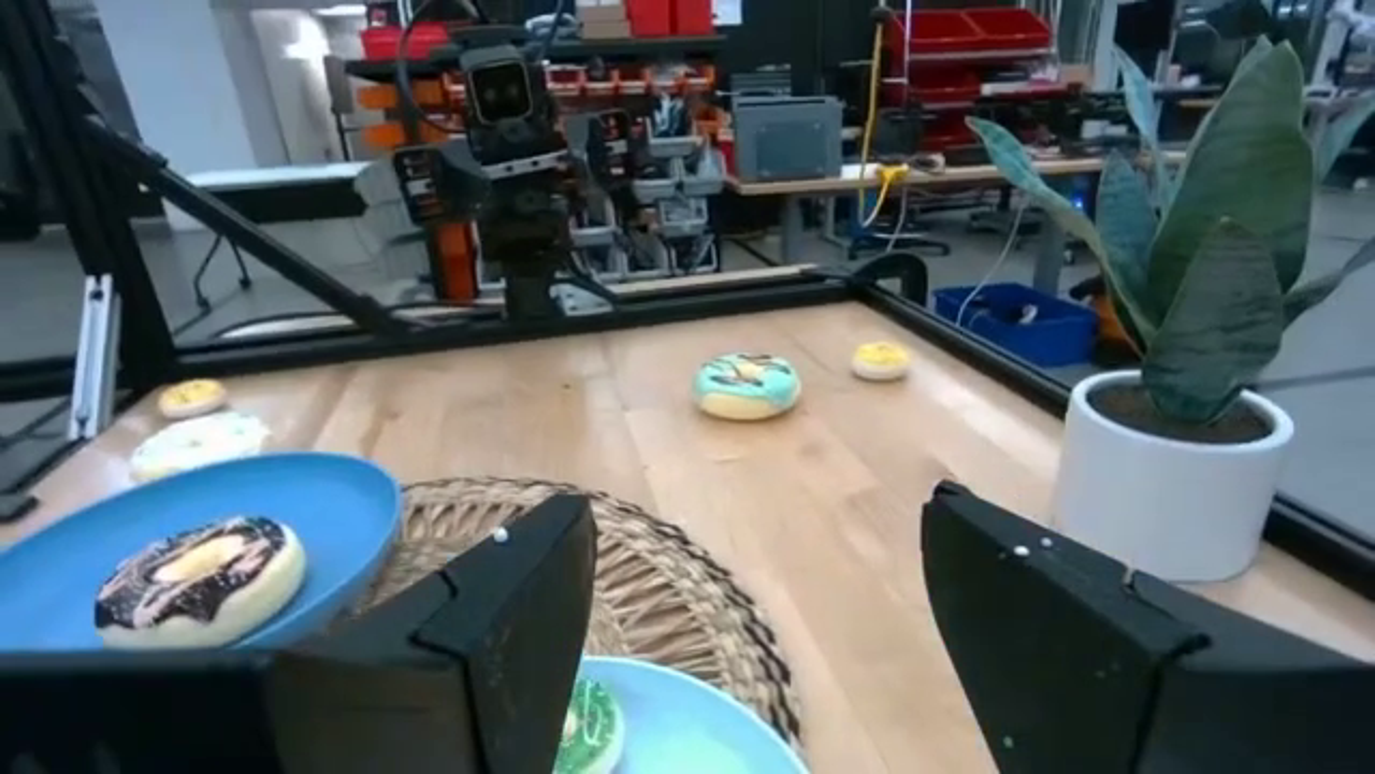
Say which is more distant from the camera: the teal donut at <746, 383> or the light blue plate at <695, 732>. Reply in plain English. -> Of the teal donut at <746, 383> and the light blue plate at <695, 732>, the one sitting further away is the teal donut.
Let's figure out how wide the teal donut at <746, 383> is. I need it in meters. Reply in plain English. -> Width-wise, the teal donut at <746, 383> comes in at 0.079 meters.
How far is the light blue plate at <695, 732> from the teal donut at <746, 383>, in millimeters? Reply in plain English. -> The distance of the light blue plate at <695, 732> from the teal donut at <746, 383> is about 299 millimeters.
